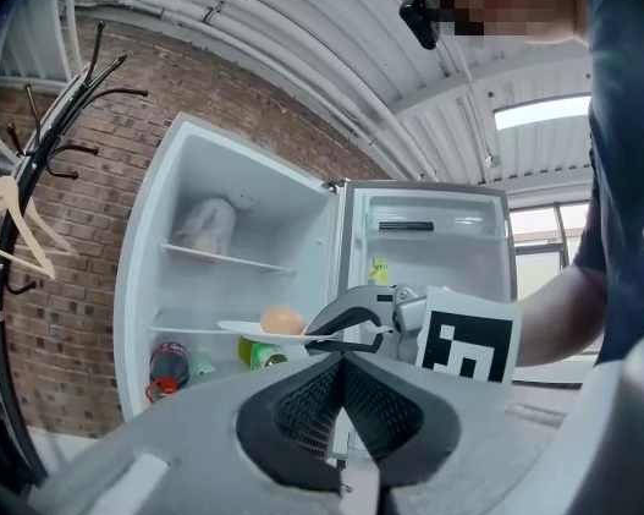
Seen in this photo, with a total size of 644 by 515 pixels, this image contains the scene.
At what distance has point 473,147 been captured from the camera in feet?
5.274

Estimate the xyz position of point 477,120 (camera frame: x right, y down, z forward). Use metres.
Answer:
(1.507, -1.429, 1.225)

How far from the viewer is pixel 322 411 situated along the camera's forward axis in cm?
7.9

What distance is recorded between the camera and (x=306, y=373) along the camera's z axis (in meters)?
0.082

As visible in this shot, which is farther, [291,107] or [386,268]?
[291,107]

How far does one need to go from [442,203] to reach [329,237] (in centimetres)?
32.9

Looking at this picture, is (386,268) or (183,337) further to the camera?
(183,337)

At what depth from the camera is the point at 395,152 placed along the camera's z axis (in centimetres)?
165.7

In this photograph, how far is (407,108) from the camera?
1.267 meters

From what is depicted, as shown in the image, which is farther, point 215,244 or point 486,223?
point 215,244

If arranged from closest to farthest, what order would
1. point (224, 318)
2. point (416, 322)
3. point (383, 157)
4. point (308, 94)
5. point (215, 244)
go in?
point (416, 322) → point (215, 244) → point (224, 318) → point (308, 94) → point (383, 157)

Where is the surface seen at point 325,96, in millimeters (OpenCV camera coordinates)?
(-10, -1296, 1222)

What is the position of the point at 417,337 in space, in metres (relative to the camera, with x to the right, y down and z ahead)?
(0.071, 0.060, 0.120)

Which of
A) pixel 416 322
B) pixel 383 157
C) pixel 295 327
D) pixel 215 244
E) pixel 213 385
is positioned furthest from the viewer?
pixel 383 157

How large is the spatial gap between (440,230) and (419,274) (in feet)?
0.408

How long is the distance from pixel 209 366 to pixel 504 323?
2.332 feet

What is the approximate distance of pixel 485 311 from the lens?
7.8cm

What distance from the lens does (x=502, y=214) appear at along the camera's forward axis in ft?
1.160

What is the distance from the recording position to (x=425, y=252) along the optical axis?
15.03 inches

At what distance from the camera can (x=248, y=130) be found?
3.344 feet

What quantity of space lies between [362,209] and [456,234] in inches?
9.82

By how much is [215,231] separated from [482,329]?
0.673 m

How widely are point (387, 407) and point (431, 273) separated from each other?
37.9 centimetres
